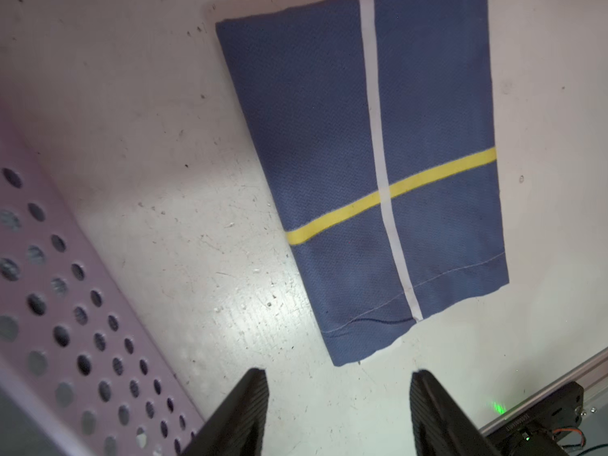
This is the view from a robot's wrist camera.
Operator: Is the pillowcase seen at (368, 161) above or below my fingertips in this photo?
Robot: above
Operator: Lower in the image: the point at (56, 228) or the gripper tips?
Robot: the gripper tips
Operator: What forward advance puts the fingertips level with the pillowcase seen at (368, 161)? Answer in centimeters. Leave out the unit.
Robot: 11.5
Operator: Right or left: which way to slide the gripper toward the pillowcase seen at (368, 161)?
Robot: right
